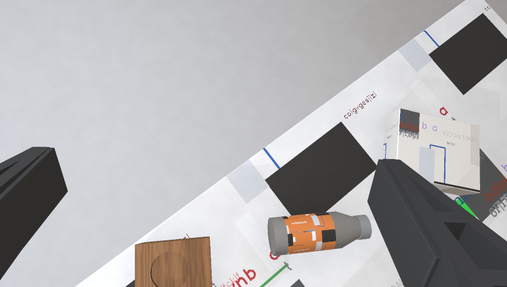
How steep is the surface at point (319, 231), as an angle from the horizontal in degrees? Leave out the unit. 2
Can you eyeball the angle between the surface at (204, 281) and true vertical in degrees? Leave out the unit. 90
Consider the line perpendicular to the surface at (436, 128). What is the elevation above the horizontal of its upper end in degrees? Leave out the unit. 90
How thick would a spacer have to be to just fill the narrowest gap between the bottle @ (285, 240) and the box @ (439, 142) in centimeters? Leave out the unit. 6
